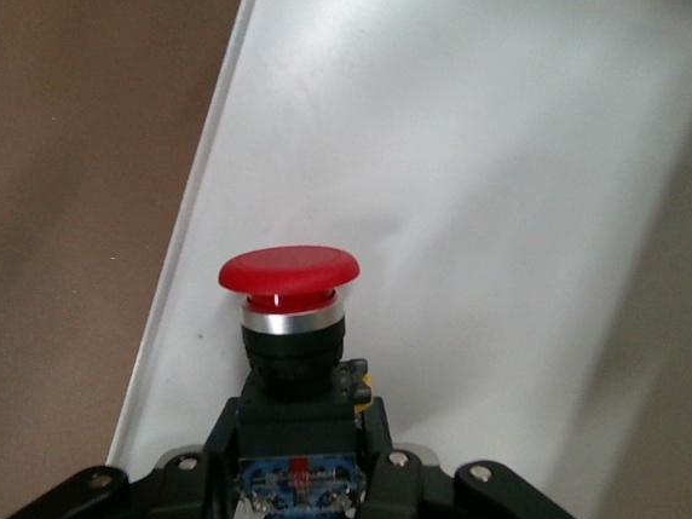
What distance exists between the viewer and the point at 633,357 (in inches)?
6.73

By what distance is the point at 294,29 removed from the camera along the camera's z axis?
144mm

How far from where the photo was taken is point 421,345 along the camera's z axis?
0.542 ft

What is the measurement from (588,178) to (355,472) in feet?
0.40

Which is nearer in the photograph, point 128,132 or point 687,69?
point 687,69

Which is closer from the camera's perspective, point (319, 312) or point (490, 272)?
point (319, 312)

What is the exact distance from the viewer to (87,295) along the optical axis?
30.6 centimetres

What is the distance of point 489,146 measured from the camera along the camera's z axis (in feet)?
0.51

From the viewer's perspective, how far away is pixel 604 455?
17.6 cm

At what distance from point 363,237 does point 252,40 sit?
0.235ft

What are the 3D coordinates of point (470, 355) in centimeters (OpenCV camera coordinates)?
(4.4, 3.4, 16.7)

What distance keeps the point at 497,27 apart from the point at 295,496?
156 mm

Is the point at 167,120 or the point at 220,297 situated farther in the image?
the point at 167,120

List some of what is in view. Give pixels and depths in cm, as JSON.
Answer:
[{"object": "red button", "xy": [289, 271], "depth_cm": 12.3}]

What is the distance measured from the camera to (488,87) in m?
0.15

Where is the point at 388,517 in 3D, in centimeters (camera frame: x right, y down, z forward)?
(0.8, 4.9, 9.0)

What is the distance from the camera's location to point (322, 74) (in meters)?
0.15

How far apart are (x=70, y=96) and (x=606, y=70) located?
29.4cm
